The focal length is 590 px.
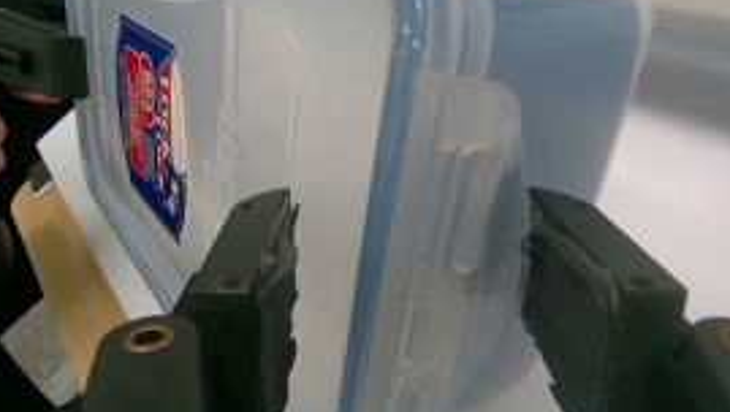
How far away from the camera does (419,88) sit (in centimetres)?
8.1

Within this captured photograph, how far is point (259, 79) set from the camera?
12.1cm

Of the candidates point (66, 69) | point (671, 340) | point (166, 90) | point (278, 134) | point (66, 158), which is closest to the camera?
point (671, 340)

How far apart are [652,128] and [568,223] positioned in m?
0.166

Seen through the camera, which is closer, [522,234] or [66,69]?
[522,234]

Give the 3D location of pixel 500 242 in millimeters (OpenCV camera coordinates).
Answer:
(23, 6, 101)

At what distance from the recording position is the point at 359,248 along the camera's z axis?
93mm

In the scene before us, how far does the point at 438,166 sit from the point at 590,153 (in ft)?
0.189

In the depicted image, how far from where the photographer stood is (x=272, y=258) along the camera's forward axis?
81mm

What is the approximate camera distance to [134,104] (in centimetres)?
20.1

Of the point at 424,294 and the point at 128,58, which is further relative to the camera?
the point at 128,58

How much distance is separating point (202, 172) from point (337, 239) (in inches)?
3.25

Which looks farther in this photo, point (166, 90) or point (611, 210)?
point (611, 210)

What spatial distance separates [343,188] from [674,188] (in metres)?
0.162

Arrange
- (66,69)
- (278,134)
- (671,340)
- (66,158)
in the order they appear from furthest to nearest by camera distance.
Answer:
(66,158)
(66,69)
(278,134)
(671,340)

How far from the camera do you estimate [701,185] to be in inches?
8.17

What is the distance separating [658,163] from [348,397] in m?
0.171

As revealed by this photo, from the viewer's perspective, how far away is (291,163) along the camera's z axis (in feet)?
0.371

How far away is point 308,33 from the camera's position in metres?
0.097

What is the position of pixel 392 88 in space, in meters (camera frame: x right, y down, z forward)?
(0.004, -0.016, 0.082)

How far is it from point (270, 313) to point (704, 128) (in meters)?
0.206

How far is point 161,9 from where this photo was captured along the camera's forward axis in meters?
0.170

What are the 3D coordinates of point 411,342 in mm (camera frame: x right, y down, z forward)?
(8, 22, 97)
